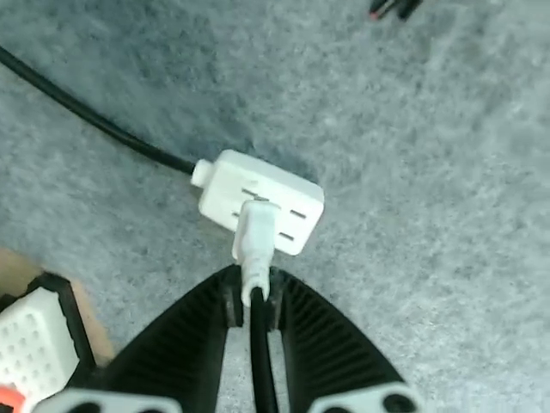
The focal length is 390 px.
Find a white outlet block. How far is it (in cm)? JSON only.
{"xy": [288, 202], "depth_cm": 15.9}
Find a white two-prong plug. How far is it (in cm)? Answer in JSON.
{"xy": [256, 235], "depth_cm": 13.0}
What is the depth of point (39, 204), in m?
0.182
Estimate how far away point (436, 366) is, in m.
0.222
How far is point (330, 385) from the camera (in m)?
0.081
